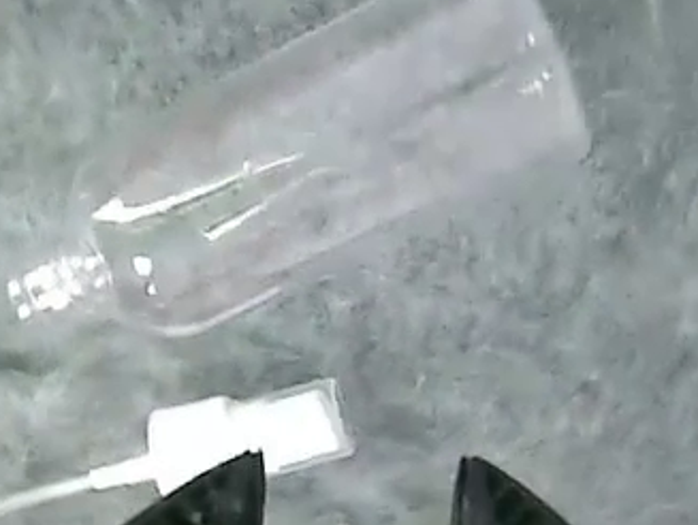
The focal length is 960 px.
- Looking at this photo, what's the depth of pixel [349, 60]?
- 8.0 inches.
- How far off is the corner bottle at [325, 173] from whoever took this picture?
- 8.2 inches.
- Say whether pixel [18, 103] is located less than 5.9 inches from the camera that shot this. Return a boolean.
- False
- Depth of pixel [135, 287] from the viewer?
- 8.4 inches.
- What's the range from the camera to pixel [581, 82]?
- 7.9 inches.
